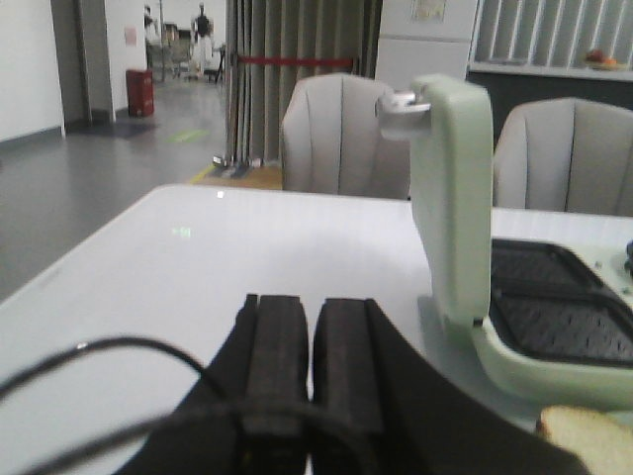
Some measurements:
Prompt: Given 0.72 m, is the spot at pixel (313,132) nearer the camera than that?
[A] Yes [B] No
Response: B

Prompt: Given 0.62 m, is the spot at pixel (525,107) nearer the camera than that?
[A] No [B] Yes
Response: A

Prompt: Given 0.4 m, is the spot at pixel (323,257) nearer the camera than that?
[A] No [B] Yes
Response: A

Prompt: Given 0.039 m, is the spot at pixel (380,429) nearer the camera than that?
[A] No [B] Yes
Response: A

Prompt: Given 2 m, is the spot at pixel (563,103) nearer the camera than that?
[A] Yes [B] No
Response: A

